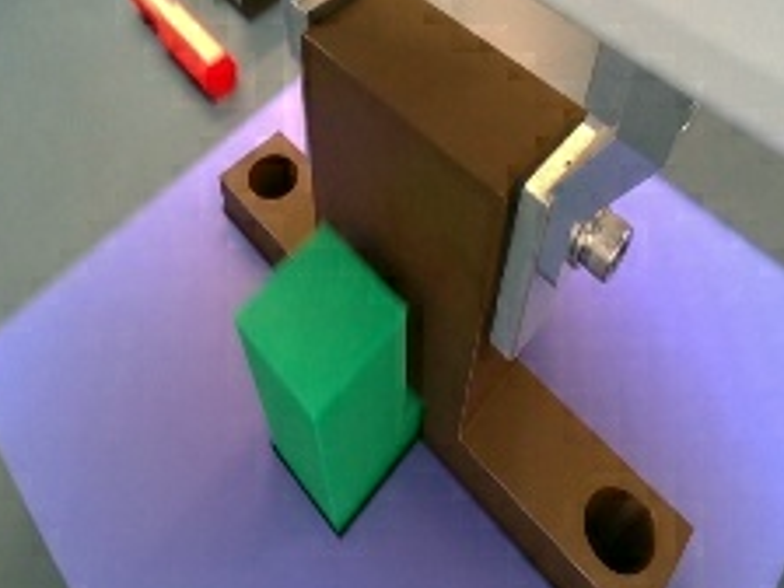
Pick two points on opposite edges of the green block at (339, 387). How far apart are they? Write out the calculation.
Real span ≈ 6.1 cm
Endpoints: (251, 299), (402, 450)
Apparent span = √((402 - 251)² + (450 - 299)²) = 214 px
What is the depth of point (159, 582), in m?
0.159
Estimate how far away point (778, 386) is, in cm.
18.2
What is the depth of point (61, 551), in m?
0.163
